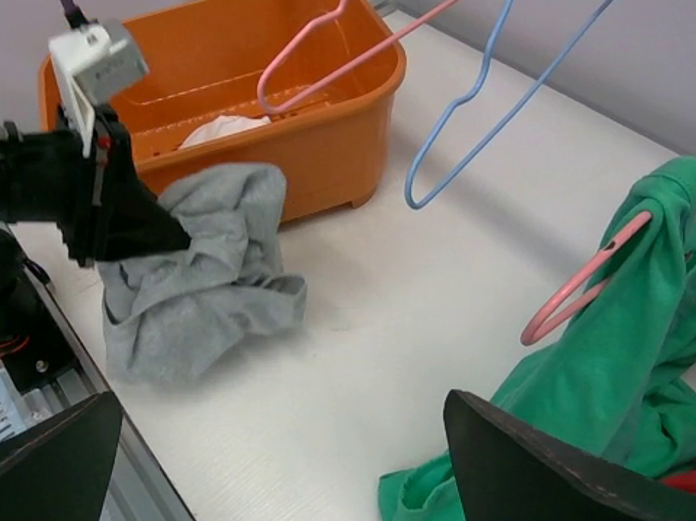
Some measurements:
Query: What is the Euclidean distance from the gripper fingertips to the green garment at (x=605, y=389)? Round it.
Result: Roughly 8 in
